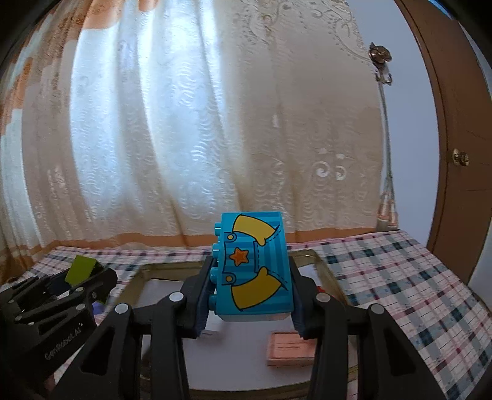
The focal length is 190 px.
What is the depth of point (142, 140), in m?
0.316
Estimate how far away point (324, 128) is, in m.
0.296
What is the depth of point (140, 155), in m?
0.326
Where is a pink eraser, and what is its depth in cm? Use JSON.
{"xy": [291, 349], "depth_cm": 15.1}
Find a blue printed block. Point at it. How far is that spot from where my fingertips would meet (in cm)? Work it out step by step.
Where the fingertips would meet: pixel (249, 264), depth ≈ 12.9 cm
Blue printed block: pixel (252, 271), depth ≈ 9.4 cm
Ahead = object depth - fingertip depth = 9.4 - 12.9 = -3.5 cm
Right of the fingertips ≈ 0.1 cm
Down from the fingertips ≈ -0.6 cm
Straight-line distance = sqrt(ahead^2 + right^2 + down^2) = sqrt((-3.5)^2 + 0.1^2 + (-0.6)^2) = 3.6 cm
